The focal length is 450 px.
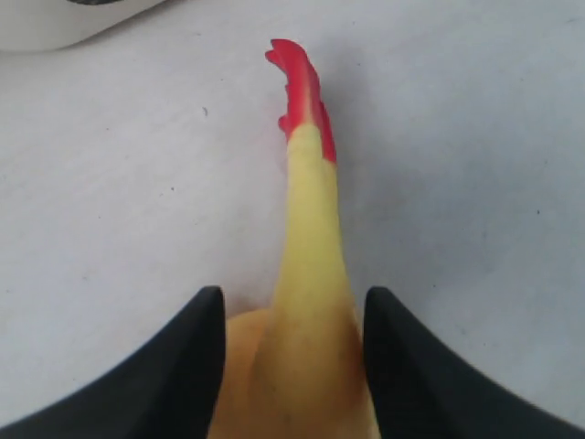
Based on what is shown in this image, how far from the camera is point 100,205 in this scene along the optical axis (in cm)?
17.9

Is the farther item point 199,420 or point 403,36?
point 403,36

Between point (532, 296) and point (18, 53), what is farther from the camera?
point (532, 296)

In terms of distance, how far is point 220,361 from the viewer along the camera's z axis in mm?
113

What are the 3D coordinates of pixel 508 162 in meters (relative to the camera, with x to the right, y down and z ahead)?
(0.113, -0.019, 0.236)

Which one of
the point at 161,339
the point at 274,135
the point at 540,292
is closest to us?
the point at 161,339

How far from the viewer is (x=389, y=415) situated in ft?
0.310

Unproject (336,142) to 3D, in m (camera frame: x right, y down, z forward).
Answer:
(0.022, -0.027, 0.212)

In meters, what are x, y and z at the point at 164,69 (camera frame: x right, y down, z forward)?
(-0.055, -0.057, 0.198)

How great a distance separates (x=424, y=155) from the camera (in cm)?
22.3

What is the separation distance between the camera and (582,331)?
22.7cm

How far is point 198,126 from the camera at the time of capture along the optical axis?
0.196 metres

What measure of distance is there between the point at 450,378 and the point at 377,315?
0.092 feet

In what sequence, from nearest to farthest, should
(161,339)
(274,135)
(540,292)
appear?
1. (161,339)
2. (274,135)
3. (540,292)

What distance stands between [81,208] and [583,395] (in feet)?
0.806

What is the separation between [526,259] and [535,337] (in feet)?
0.123

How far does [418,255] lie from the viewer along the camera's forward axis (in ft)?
0.691

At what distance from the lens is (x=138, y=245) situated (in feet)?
0.589

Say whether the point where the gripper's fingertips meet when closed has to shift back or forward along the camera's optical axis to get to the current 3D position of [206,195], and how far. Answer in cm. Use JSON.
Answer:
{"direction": "forward", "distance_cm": 7.1}

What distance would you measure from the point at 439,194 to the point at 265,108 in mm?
94

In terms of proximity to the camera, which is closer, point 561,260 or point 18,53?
point 18,53

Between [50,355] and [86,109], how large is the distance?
0.313 ft

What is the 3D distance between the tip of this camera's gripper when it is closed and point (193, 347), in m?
0.038

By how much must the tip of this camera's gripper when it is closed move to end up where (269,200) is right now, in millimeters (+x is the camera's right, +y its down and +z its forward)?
(-11, -31, 78)

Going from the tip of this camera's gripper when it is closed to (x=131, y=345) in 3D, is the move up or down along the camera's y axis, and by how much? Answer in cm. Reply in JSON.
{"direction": "down", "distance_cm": 2.3}

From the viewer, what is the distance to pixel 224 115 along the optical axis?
0.201 metres

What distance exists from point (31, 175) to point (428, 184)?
173 mm
